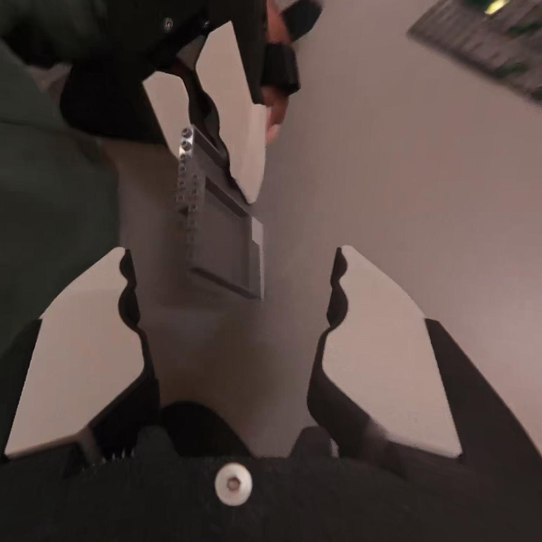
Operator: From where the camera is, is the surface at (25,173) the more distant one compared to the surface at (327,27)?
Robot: no
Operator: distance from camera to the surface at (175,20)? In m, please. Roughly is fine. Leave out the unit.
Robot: 0.16
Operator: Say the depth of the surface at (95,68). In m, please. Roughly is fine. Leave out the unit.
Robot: 0.32
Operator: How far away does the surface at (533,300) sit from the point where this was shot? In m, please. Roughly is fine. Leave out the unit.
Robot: 0.23
